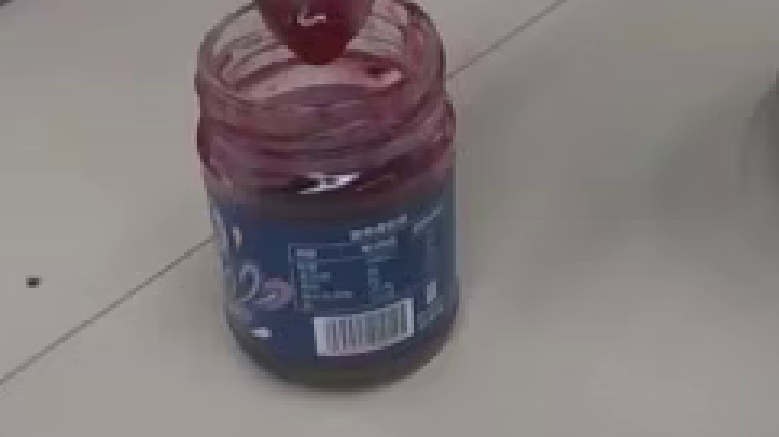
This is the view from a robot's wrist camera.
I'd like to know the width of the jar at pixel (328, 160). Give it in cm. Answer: Roughly 5.4 cm
